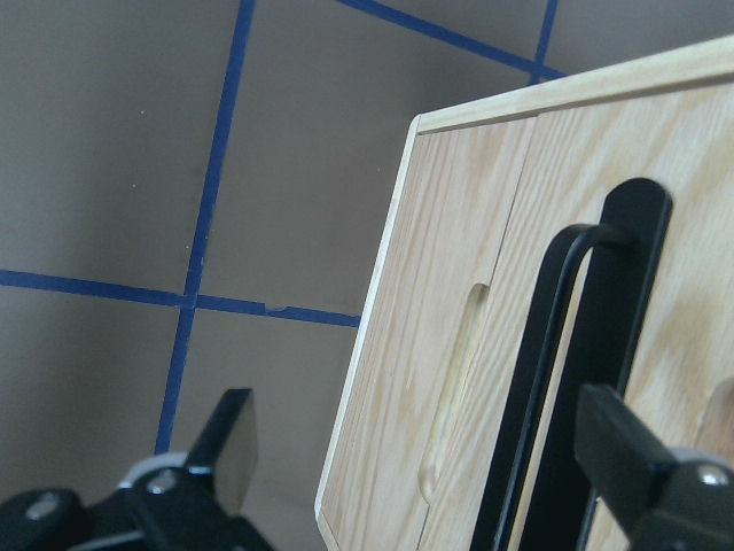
> How far left/right, up/down and in/out from the fingertips is the handle at 619,288?
A) right: 0.074 m / down: 0.026 m / forward: 0.038 m
B) left: 0.074 m / up: 0.026 m / forward: 0.038 m
C) right: 0.074 m / up: 0.026 m / forward: 0.038 m
D) left: 0.074 m / down: 0.026 m / forward: 0.038 m
C
